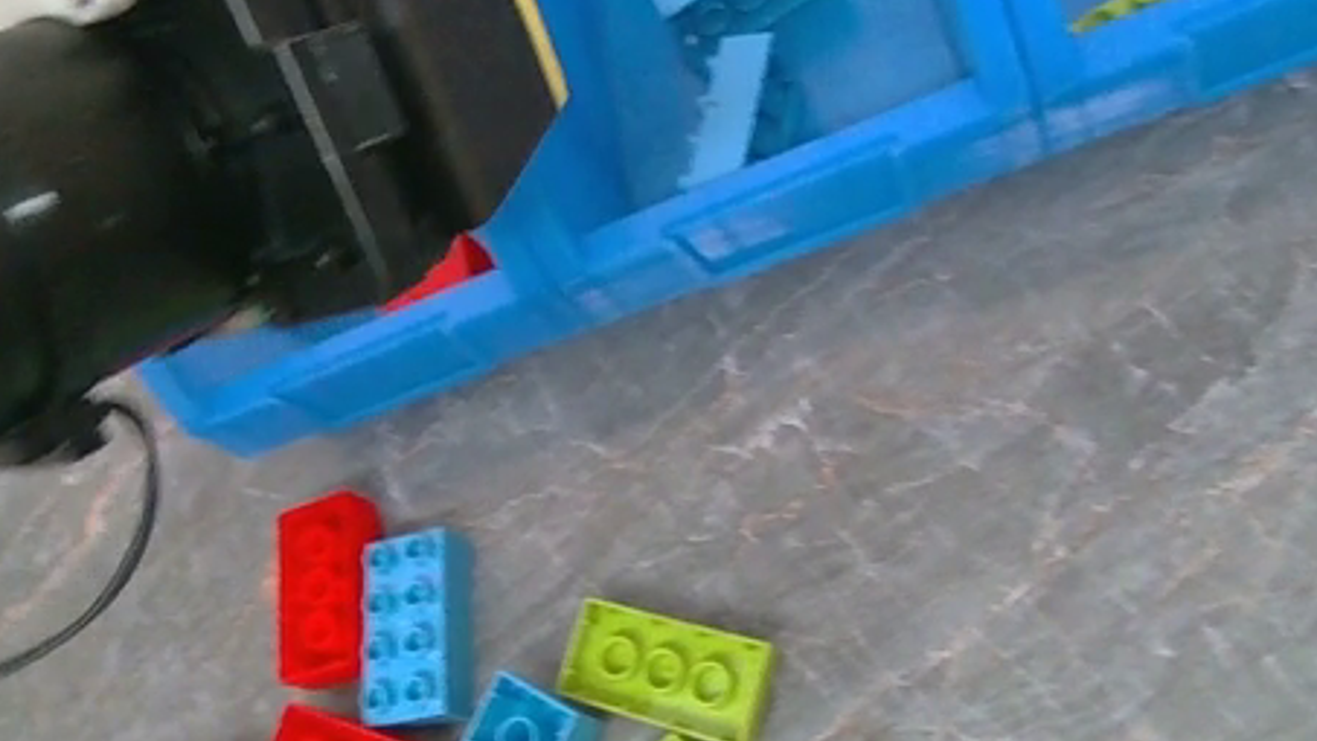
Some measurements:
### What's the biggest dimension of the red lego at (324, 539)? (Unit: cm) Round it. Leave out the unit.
7

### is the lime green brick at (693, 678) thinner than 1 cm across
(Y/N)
N

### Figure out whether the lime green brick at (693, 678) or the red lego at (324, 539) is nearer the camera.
lime green brick

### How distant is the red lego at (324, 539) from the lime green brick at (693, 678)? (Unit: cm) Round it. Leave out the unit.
15

